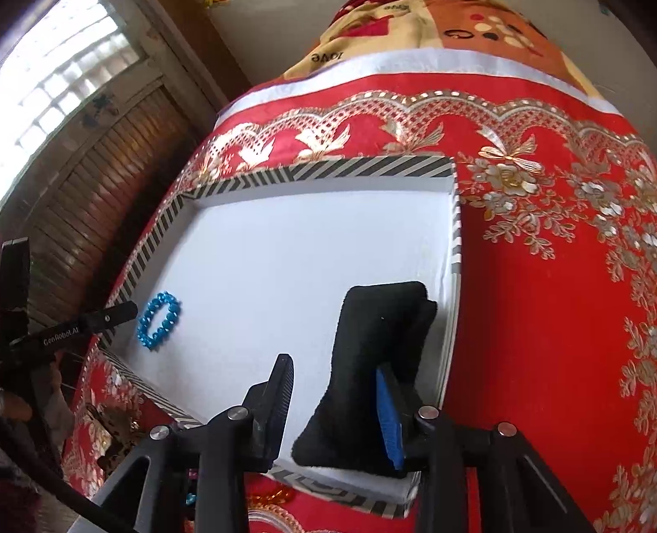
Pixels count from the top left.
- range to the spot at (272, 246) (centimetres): 23.3
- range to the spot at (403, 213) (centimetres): 20.3
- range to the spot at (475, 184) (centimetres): 20.1
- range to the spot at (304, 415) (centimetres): 14.2
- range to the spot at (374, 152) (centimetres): 27.2
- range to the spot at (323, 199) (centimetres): 24.4
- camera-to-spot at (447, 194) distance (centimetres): 19.9
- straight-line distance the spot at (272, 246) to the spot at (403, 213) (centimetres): 11.6
